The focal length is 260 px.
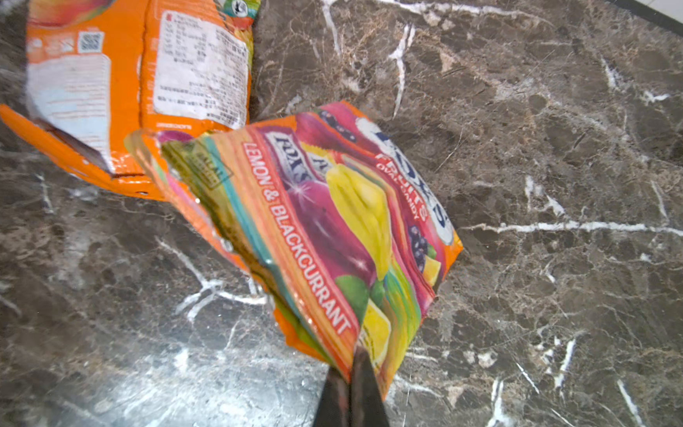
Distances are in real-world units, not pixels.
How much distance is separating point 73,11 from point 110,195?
97 millimetres

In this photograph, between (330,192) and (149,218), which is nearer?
(330,192)

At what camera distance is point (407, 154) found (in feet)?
0.662

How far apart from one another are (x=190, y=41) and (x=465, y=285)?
0.240 m

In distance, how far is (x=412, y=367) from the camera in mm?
195

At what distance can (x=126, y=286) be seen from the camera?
0.584ft

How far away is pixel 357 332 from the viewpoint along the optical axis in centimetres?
8.6

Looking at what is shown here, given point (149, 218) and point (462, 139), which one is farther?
point (462, 139)

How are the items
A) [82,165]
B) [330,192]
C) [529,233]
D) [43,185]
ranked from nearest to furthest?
[330,192], [82,165], [43,185], [529,233]

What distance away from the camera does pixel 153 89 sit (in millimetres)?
144

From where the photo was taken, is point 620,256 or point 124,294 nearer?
point 124,294

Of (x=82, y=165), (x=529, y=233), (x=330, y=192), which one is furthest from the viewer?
(x=529, y=233)

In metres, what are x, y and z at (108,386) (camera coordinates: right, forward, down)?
(-0.151, 0.174, 0.105)

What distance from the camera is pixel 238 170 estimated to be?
0.283 feet

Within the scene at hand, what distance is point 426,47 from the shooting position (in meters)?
0.208

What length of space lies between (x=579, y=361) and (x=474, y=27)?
0.275 metres

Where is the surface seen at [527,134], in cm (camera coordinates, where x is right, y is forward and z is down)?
(15.7, 21.4, -6.2)

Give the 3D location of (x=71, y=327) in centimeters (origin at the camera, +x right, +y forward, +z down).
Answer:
(-17.3, 17.4, 6.9)

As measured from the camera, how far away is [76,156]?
0.141 meters

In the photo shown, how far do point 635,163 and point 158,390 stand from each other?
41.5cm

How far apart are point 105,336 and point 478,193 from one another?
0.924 feet

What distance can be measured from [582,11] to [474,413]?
0.334 metres

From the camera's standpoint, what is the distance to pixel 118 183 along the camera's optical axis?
14.4 centimetres
